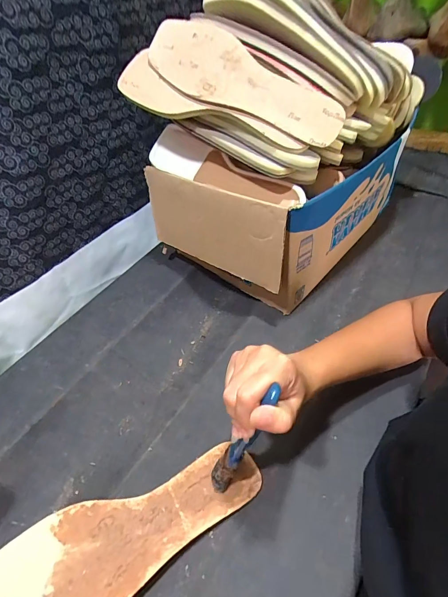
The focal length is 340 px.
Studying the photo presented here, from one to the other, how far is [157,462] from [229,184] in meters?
0.347

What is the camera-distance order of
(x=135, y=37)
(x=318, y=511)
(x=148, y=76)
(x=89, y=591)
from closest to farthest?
(x=89, y=591), (x=318, y=511), (x=148, y=76), (x=135, y=37)

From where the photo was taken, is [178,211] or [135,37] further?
[135,37]

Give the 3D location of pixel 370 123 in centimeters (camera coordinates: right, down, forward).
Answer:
(18.3, -21.9, 42.5)

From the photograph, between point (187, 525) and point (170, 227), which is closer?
point (187, 525)

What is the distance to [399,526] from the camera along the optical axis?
0.227 m

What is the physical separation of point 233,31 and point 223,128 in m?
0.108

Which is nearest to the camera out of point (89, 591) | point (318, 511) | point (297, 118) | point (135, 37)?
point (89, 591)

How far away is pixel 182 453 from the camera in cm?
37.1

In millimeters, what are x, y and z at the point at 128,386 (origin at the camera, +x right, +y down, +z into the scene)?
(-129, 120, 459)

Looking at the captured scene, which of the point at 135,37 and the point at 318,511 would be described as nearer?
the point at 318,511

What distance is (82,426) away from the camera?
0.424 meters

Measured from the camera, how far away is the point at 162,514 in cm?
31.7

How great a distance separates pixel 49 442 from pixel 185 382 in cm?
17.4

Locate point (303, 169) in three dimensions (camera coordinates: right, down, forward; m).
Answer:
(0.088, -0.143, 0.376)

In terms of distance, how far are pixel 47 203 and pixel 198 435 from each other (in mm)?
491

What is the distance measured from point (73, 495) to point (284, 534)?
0.236 m

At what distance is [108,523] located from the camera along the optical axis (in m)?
0.307

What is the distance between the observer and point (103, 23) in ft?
1.880

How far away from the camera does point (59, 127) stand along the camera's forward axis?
0.577m

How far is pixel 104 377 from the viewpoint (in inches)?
18.03

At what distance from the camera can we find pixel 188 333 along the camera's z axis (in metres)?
0.520

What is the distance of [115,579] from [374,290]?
459 mm
